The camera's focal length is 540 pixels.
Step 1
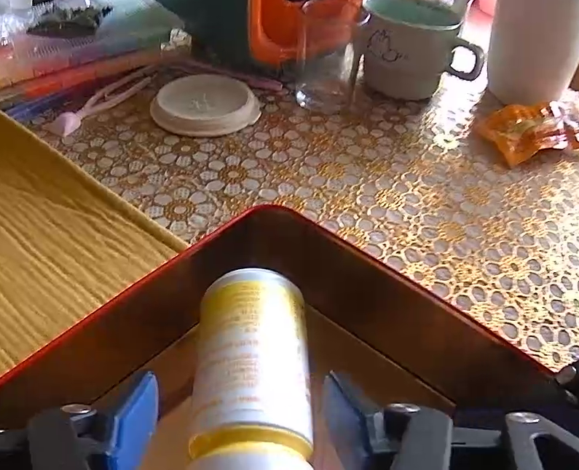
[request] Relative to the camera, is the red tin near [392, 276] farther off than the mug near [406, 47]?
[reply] No.
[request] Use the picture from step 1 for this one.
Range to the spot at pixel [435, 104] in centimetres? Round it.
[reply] About 46 cm.
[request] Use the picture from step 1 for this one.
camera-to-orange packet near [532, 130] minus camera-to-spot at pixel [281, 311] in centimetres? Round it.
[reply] Looks like 19 cm.
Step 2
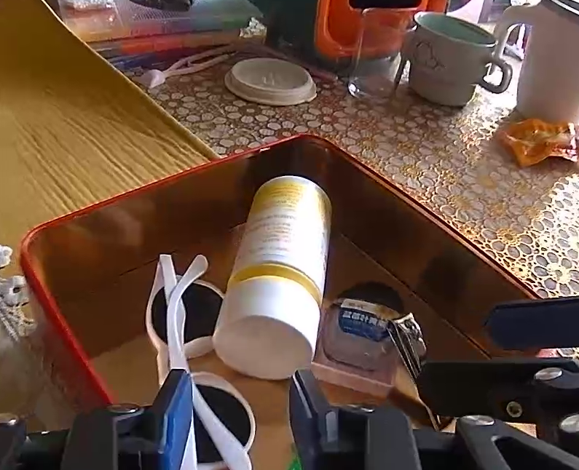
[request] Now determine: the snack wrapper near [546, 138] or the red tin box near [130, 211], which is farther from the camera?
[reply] the snack wrapper
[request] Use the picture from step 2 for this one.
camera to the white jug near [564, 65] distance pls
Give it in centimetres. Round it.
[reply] About 47 cm from the camera.
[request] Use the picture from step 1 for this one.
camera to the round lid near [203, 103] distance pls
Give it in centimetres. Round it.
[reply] Roughly 41 cm from the viewpoint.
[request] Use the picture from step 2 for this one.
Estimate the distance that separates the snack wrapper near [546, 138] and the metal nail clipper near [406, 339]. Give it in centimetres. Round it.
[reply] That's roughly 32 cm.
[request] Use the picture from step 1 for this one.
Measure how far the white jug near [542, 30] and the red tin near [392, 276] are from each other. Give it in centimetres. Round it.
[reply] My estimate is 32 cm.
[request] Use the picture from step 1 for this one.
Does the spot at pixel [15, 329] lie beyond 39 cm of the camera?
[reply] No.
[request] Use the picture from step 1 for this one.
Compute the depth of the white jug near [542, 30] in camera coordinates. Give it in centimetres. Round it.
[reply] Roughly 41 cm.
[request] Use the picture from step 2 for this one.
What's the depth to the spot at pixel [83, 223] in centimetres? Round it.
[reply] About 24 cm from the camera.
